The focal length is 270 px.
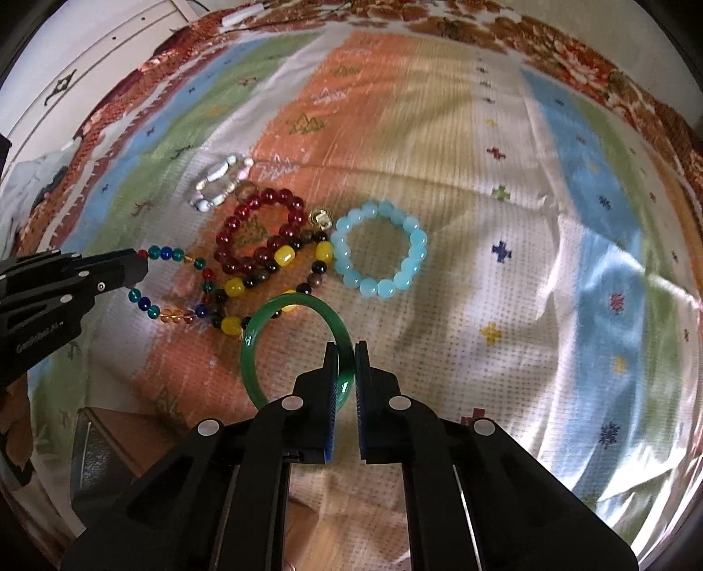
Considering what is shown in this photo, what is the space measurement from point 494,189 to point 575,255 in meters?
0.090

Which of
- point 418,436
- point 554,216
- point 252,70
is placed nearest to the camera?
point 418,436

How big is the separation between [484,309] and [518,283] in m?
0.034

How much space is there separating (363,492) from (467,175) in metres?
0.236

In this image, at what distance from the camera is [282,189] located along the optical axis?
0.197 metres

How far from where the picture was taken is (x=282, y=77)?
28.2 cm

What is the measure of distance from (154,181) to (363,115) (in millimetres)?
237

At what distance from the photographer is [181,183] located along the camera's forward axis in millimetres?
218

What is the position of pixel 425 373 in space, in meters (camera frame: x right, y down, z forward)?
(0.043, 0.049, 0.147)

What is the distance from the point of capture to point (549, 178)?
0.190m

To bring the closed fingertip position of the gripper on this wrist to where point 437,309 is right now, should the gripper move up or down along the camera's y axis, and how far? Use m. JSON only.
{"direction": "up", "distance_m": 0.023}

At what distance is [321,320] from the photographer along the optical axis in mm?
165

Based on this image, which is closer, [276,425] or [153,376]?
[276,425]

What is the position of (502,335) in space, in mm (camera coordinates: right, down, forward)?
(96, 30, 149)

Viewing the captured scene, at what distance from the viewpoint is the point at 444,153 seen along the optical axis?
0.672 feet

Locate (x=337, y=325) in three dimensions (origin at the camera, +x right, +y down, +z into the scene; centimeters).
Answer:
(-0.6, 1.7, 12.3)

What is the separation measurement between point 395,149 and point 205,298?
0.637ft

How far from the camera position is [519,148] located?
20.7 cm

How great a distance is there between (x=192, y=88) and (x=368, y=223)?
0.434m

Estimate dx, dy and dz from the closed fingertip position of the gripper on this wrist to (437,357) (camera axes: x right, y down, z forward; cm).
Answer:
(5.0, 0.5, 2.0)

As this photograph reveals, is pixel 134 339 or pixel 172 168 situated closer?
pixel 134 339

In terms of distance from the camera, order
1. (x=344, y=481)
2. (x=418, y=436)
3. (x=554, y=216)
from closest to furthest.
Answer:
(x=418, y=436) → (x=344, y=481) → (x=554, y=216)

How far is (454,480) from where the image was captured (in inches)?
1.86

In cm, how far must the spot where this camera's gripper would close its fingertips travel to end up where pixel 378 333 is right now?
3.5

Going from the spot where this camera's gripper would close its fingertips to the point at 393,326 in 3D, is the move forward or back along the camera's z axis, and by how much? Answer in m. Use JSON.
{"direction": "forward", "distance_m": 0.030}

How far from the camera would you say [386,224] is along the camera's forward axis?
184 millimetres
